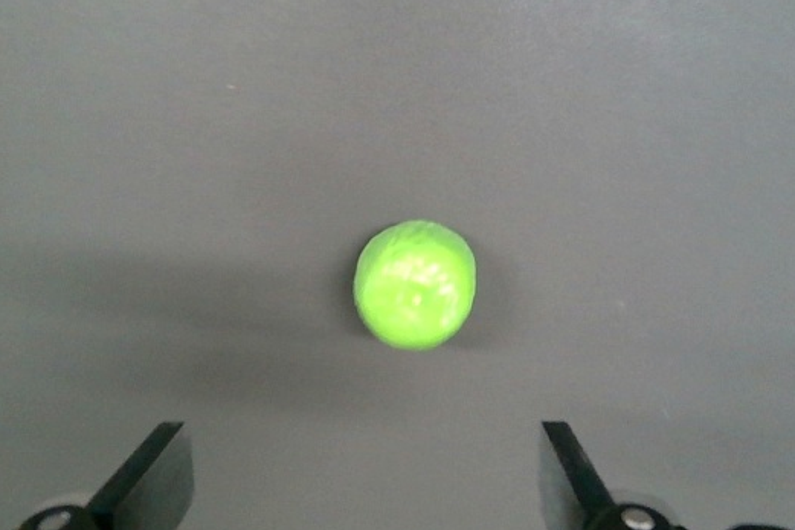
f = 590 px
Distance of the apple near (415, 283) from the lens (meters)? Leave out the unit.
0.328
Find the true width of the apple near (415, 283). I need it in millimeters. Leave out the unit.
71
